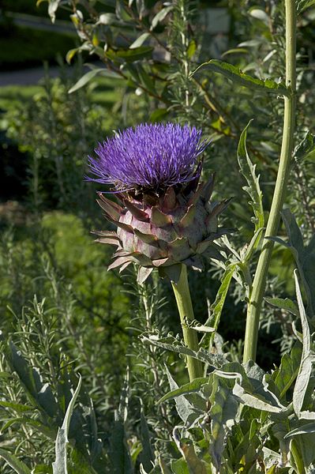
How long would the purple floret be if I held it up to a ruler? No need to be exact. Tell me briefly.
About 8 cm, I think.
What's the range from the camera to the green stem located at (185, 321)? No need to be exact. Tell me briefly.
I'd say 78 cm.
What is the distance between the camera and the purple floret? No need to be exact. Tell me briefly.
It's about 78 cm away.
